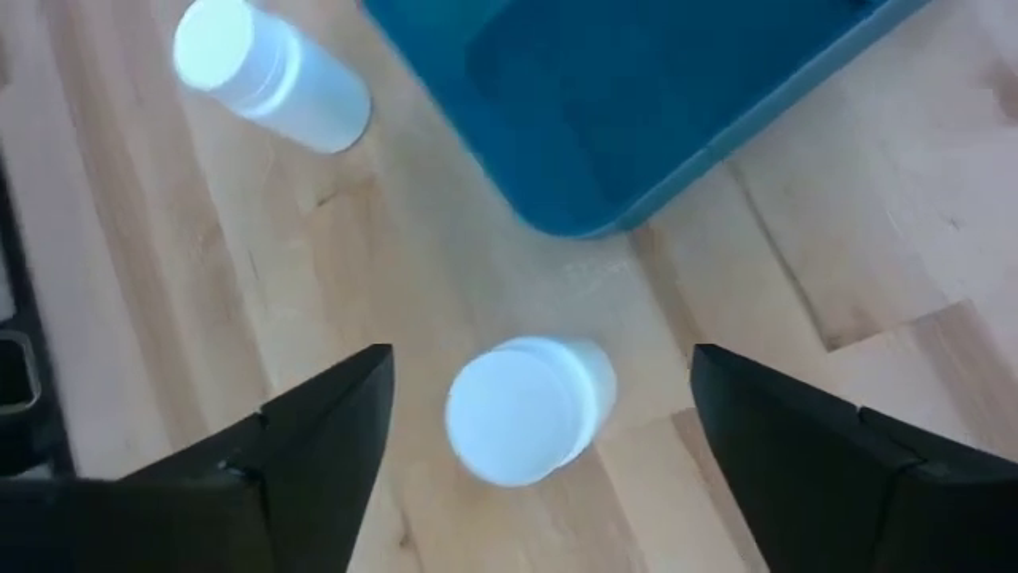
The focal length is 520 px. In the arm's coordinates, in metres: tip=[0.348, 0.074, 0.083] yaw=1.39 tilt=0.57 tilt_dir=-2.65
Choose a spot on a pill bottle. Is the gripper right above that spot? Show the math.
Pill bottle: pixel (525, 405)
Spot straight below the gripper: (625, 350)
Error right in the image ~ -0.014 m
Error up in the image ~ -0.011 m
Image right, in the arm's axes = (cos(yaw), sin(yaw)) = (cos(1.39), sin(1.39)) = (0.180, 0.984)
Image up, in the arm's axes = (-sin(yaw), cos(yaw)) = (-0.984, 0.180)
Move = error right * image right + error up * image up = -0.014 * (0.180, 0.984) + (-0.011) * (-0.984, 0.180) = (0.008, -0.016) m
Goal = tip + move = (0.348, 0.074) + (0.008, -0.016) = (0.356, 0.058) m
Length of the move = sqrt(0.008**2 + (-0.016)**2) = 0.018 m
Lined up (within 0.02 m)? 0.018 < 0.02, so yes
